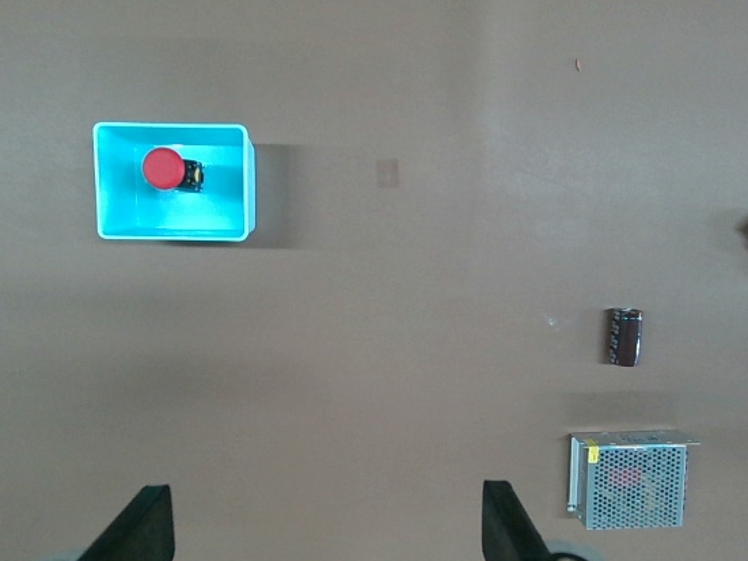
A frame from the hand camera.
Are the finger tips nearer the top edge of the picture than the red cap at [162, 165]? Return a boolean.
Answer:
false
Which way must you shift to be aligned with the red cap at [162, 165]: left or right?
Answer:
left
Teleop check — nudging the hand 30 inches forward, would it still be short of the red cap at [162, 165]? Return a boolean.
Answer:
false
